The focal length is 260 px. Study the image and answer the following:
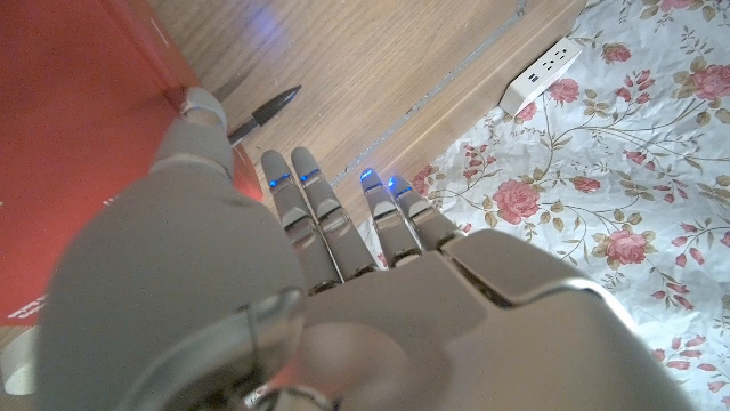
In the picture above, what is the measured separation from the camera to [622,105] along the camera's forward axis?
19.81 inches

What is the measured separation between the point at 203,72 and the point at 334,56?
96 millimetres

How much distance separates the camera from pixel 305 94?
0.696 ft

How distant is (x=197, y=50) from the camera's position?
14.2 cm

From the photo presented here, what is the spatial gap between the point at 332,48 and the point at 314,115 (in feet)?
0.189

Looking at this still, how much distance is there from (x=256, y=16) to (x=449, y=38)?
8.54 inches

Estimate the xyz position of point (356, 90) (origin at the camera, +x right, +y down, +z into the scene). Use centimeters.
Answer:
(-0.3, -10.7, 24.8)

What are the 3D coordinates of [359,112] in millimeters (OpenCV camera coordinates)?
(0, -98, 277)

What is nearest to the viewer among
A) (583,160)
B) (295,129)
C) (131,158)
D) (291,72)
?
(131,158)

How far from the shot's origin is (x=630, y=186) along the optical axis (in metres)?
0.461

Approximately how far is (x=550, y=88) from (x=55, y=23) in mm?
719

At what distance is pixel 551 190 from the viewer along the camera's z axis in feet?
1.600

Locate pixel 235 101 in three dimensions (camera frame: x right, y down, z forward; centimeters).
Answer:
(-8.6, -7.0, 17.7)

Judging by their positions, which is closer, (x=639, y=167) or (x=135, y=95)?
(x=135, y=95)

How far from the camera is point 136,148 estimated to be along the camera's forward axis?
0.397 feet

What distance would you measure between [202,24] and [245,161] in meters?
0.087

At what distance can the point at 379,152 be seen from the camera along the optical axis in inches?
15.18

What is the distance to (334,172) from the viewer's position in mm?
343

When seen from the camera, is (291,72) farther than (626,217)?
No

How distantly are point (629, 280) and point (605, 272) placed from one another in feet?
0.106

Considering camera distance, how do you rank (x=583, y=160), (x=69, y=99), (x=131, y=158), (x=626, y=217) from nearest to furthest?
(x=69, y=99) < (x=131, y=158) < (x=626, y=217) < (x=583, y=160)

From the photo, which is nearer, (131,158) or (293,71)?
(131,158)

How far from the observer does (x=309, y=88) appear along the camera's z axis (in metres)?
0.210
